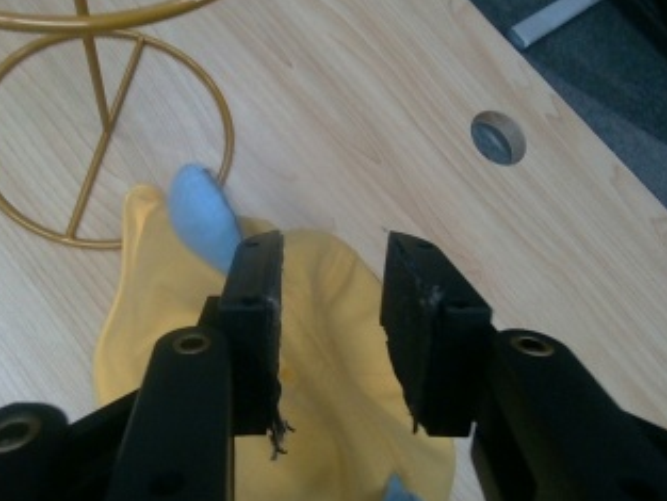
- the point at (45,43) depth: 290 mm
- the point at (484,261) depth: 348 mm
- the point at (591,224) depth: 390 mm
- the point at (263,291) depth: 78 mm
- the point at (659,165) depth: 1387 mm
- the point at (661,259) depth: 400 mm
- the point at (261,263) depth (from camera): 89 mm
